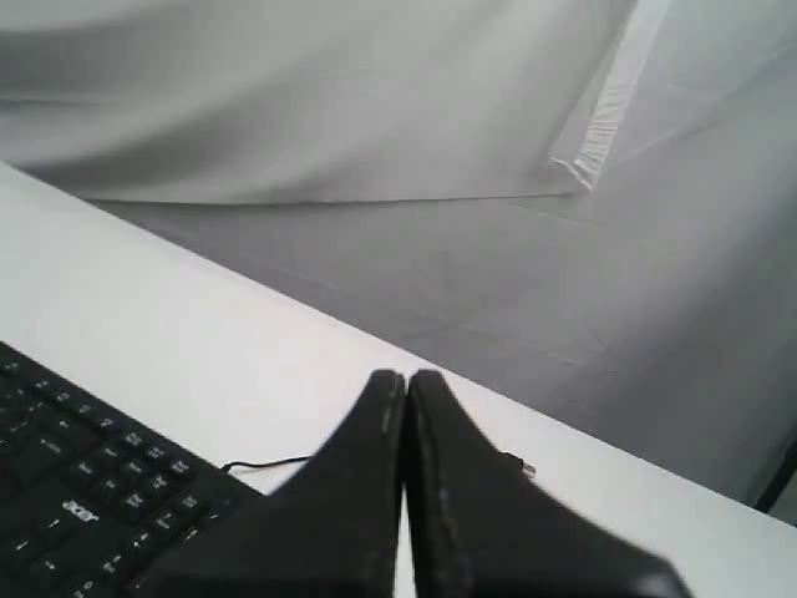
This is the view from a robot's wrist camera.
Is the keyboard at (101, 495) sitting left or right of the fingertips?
left
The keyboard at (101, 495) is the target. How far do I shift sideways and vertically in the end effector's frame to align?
6.7 in to the left and 6.7 in down
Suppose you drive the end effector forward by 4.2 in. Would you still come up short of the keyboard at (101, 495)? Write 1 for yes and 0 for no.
1
